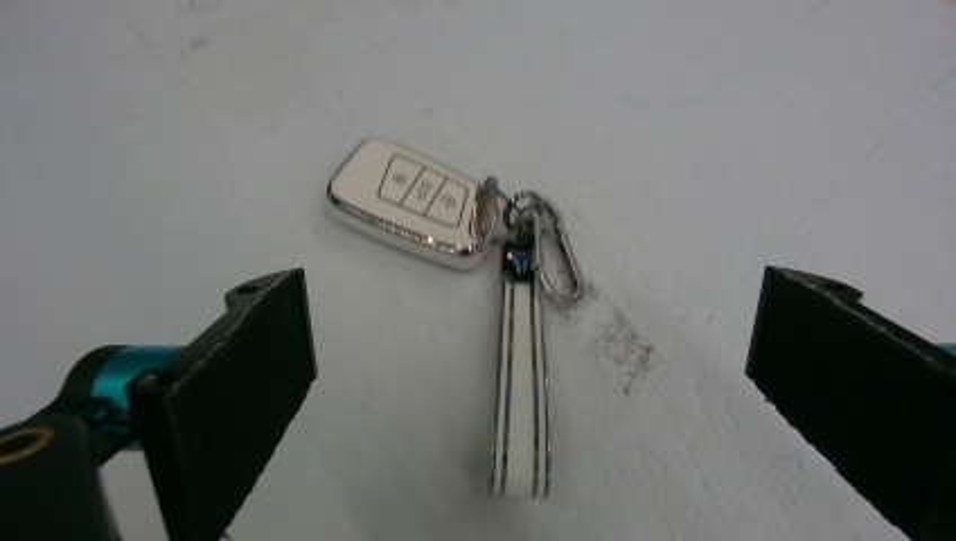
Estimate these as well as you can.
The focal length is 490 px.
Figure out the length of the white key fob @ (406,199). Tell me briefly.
At full length, the white key fob @ (406,199) measures close to 64 mm.

